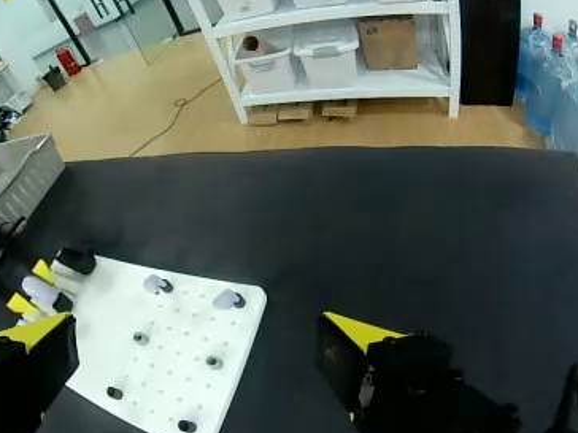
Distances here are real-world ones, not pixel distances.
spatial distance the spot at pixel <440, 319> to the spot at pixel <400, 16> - 152.1 cm
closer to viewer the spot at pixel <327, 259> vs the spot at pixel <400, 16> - The spot at pixel <327, 259>
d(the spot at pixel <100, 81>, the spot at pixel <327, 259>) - 368.7 cm
